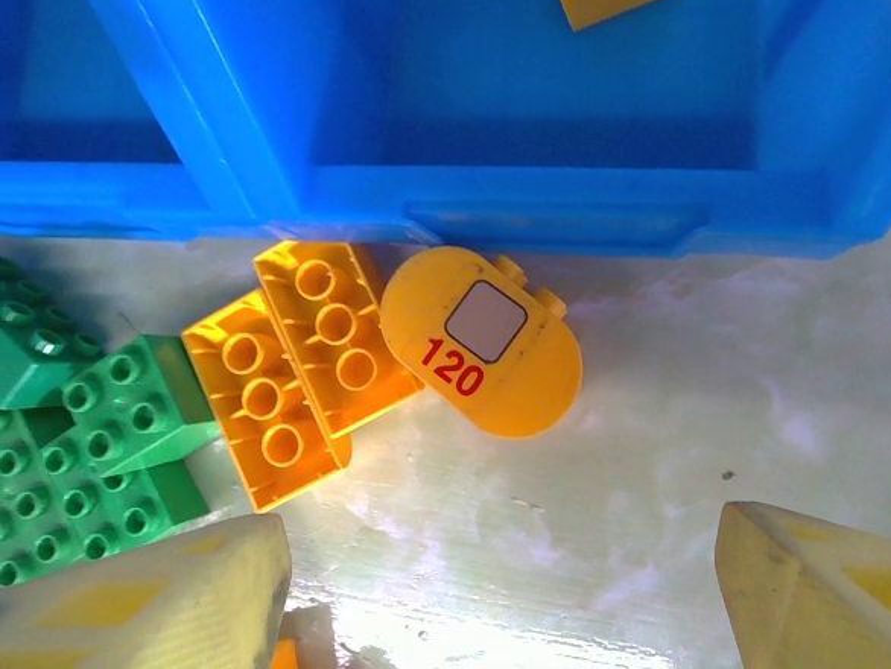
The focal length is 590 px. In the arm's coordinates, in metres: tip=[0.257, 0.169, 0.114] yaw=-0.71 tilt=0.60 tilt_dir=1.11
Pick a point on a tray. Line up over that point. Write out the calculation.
Tray: at (502, 198)
Going straight down, the gripper lands at: (552, 460)
Error right in the picture ≈ -0.006 m
Error up in the picture ≈ 0.070 m
Picture right, in the arm's axes = (cos(yaw), sin(yaw)) = (cos(-0.71), sin(-0.71)) = (0.758, -0.652)
Picture up, in the arm's axes = (-sin(yaw), cos(yaw)) = (0.652, 0.758)
Move = error right × picture right + error up × picture up = -0.006 × (0.758, -0.652) + 0.070 × (0.652, 0.758) = (0.041, 0.057) m
New position = tip + move = (0.257, 0.169) + (0.041, 0.057) = (0.298, 0.226) m
Distance to move = √(0.041² + 0.057²) = 0.070 m
Lined up before the move (within 0.02 m)? 0.070 ≥ 0.02, so no
